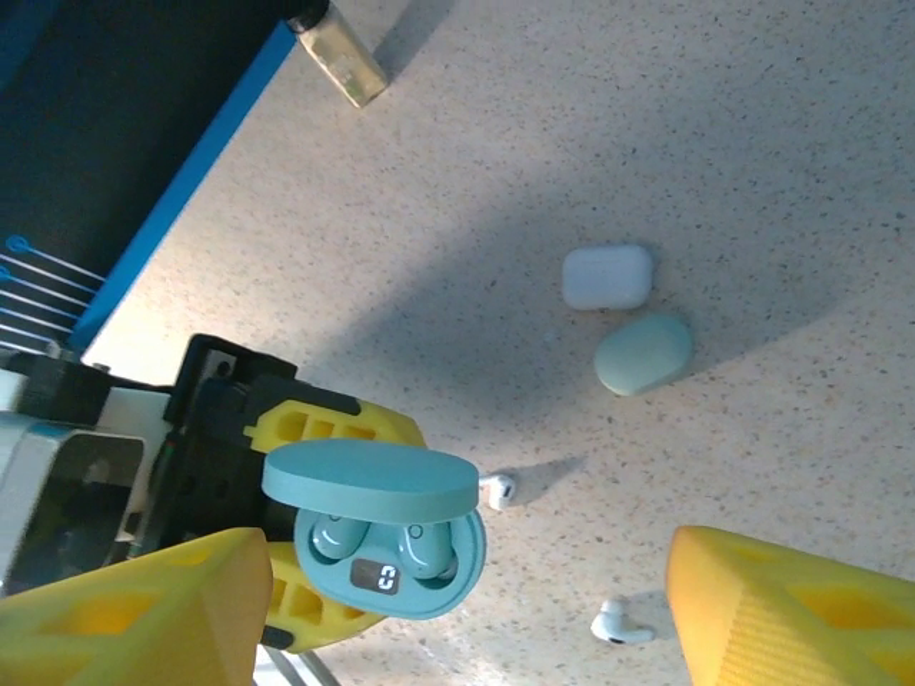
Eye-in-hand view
In the pointing direction, the distance still to close between the jaws and the shut white case at (608, 276) is 11.2 in.
To reach the shut white case at (608, 276), the hand has to go right.
Along the tool axis, the shut teal case at (644, 353) sits beyond the tool tip by 9.3 in.
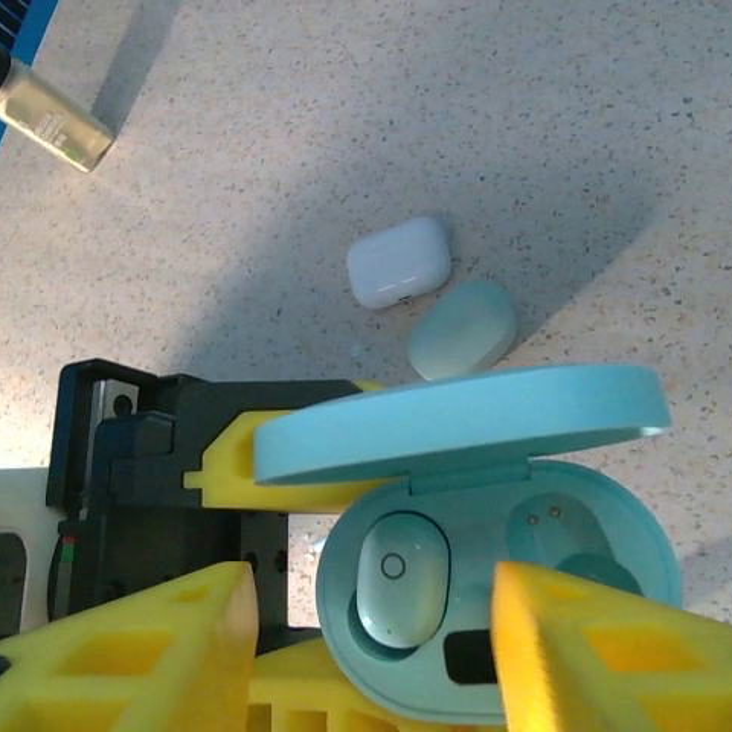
In the pointing direction, the distance still to close between the jaws and the white closed case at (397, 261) is 10.1 in.
To reach the white closed case, the hand has to go right.
